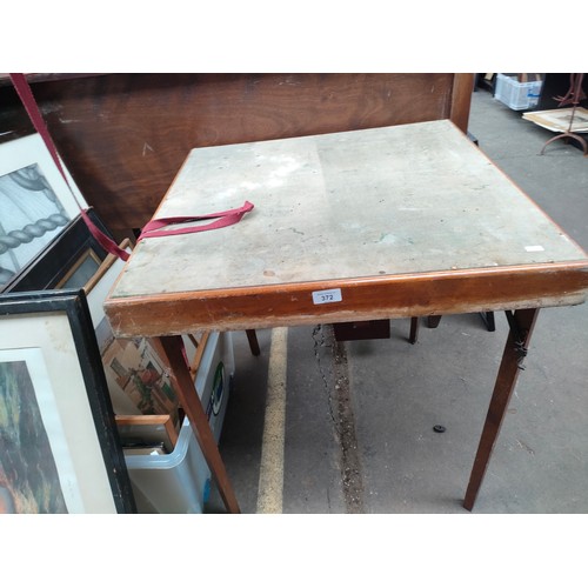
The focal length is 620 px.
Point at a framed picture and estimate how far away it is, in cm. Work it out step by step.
Location: (129, 355)
Endpoints: (97, 273), (174, 423)
Size in pixels = sqrt((174 - 97)^2 + (423 - 273)^2) = 169 px
Actual size: about 47.0 cm
Distance from the camera = focal length * actual size / size in pixels = 620 * 47.0 / 169 = 172.4 cm
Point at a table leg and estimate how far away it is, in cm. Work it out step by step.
Location: (499, 400)
Endpoints: (466, 508), (529, 308)
Size in pixels = sqrt((529 - 466)^2 + (508 - 308)^2) = 210 px
Actual size: about 48.5 cm
Distance from the camera = focal length * actual size / size in pixels = 620 * 48.5 / 210 = 143.2 cm
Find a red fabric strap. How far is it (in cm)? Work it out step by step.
Location: (53, 152)
Endpoints: (11, 74), (124, 260)
Size in pixels = sqrt((124 - 11)^2 + (260 - 74)^2) = 218 px
Actual size: about 50.8 cm
Distance from the camera = focal length * actual size / size in pixels = 620 * 50.8 / 218 = 144.5 cm
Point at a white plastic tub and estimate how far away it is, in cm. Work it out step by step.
Location: (186, 458)
Endpoints: (155, 512), (231, 338)
Size in pixels = sqrt((231 - 155)^2 + (512 - 338)^2) = 190 px
Actual size: about 48.7 cm
Distance from the camera = focal length * actual size / size in pixels = 620 * 48.7 / 190 = 158.9 cm
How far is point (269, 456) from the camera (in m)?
1.919
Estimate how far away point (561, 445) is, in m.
1.838
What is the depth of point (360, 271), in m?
1.210
